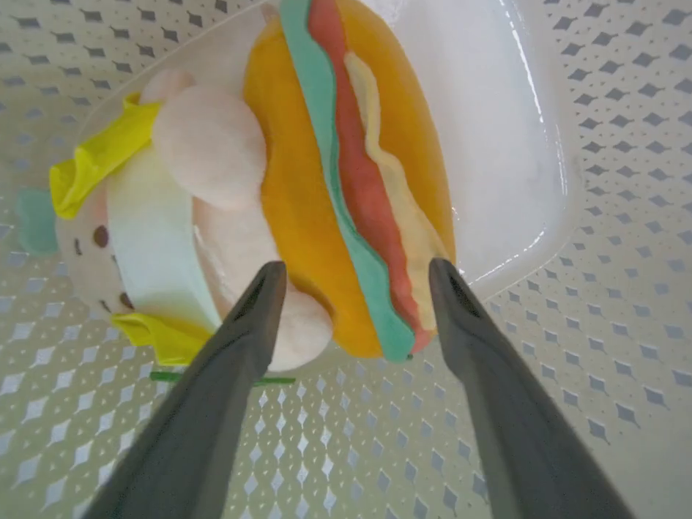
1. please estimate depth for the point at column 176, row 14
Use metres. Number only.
0.144
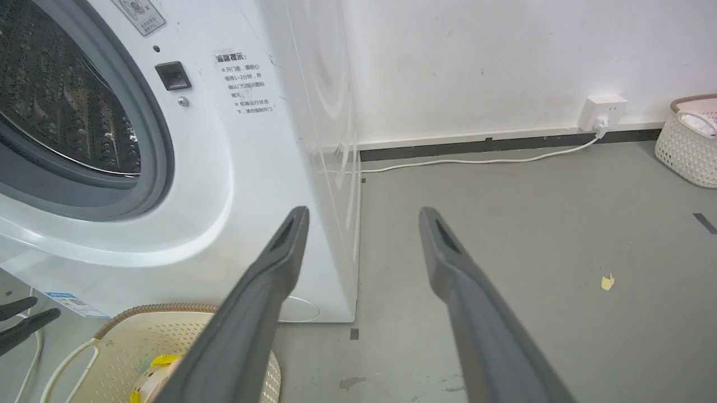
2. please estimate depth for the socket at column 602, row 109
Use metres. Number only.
0.748
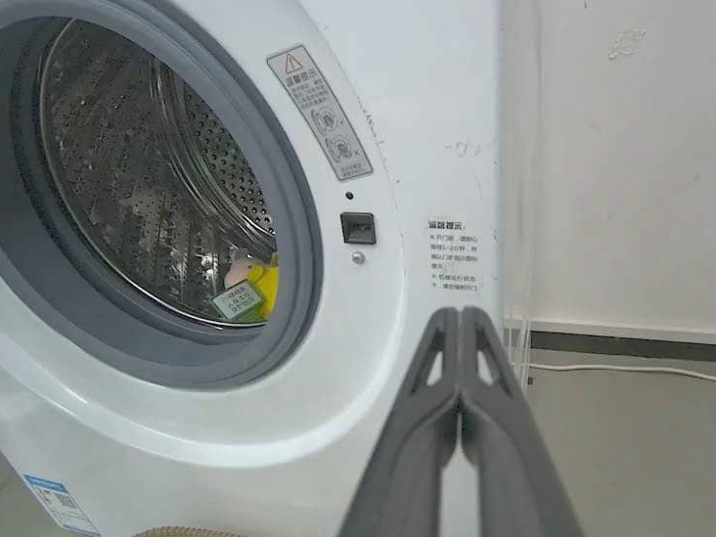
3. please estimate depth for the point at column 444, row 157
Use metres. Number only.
0.282
